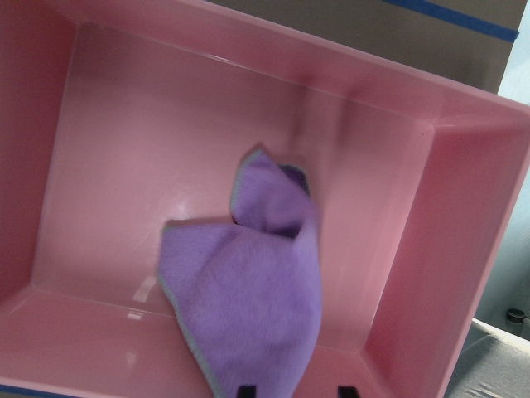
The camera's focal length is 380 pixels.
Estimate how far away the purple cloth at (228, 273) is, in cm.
32.1
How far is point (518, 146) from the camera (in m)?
0.246
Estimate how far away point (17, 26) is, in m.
0.223
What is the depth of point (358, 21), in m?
0.308
